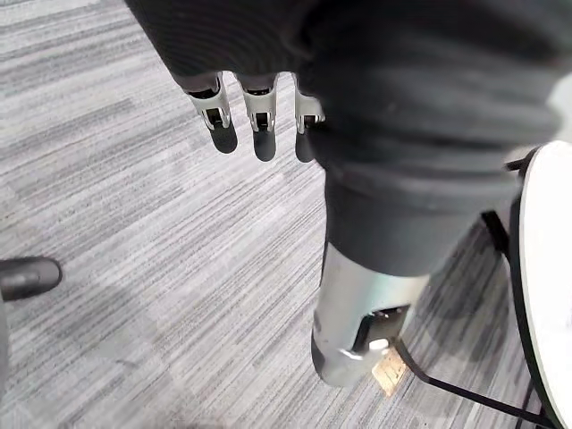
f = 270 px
Q: Check whether the distance from the camera to pixel column 181, row 118 is below 140 centimetres. Answer yes or no.
A: Yes
Q: closest to cam between pixel column 77, row 197 and pixel column 487, row 290?
A: Pixel column 77, row 197
Q: what is distance of pixel column 332, row 246 to the camera
A: About 7.2 centimetres
Q: Any idea how far pixel column 487, row 290 is from pixel column 181, row 118?
A: About 142.5 centimetres
Q: Any idea how far pixel column 93, row 89 is from pixel column 332, row 246?
A: About 70.2 centimetres
Q: How distant is pixel column 154, row 303 from pixel column 10, row 227?
A: About 27.3 centimetres
Q: Is pixel column 10, row 227 or is pixel column 93, row 89 the farther one from the camera?
A: Pixel column 93, row 89
